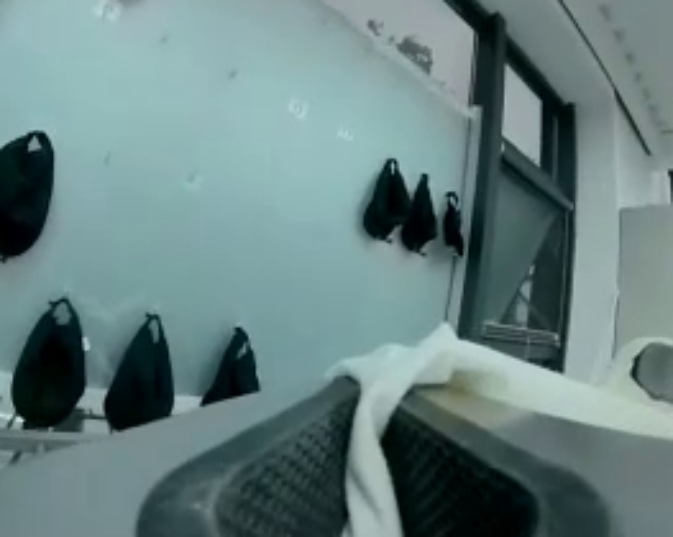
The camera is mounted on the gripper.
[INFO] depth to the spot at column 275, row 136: 97.5 cm
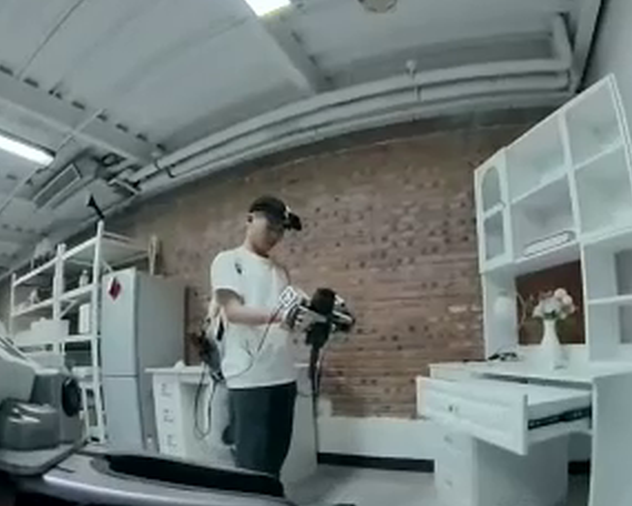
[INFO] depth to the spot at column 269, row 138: 283.3 cm
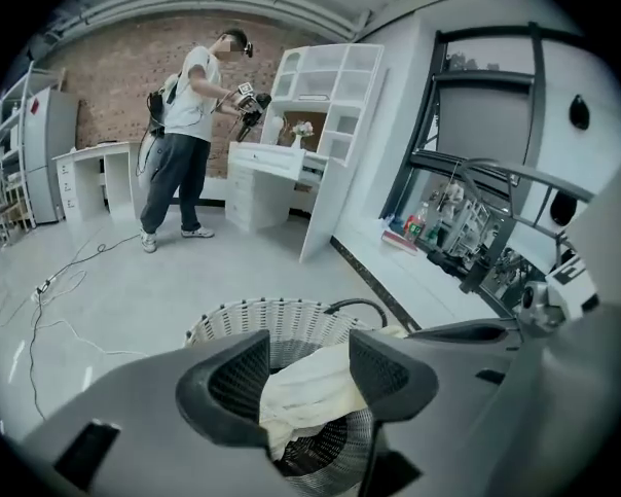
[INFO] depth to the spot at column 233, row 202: 135.1 cm
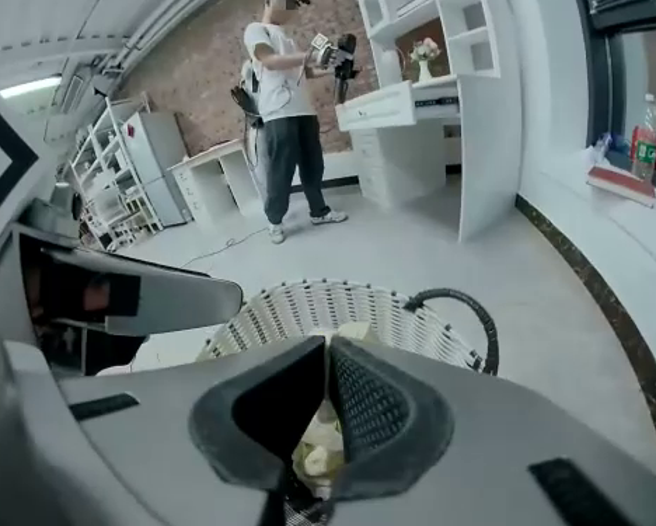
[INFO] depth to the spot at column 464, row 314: 65.5 cm
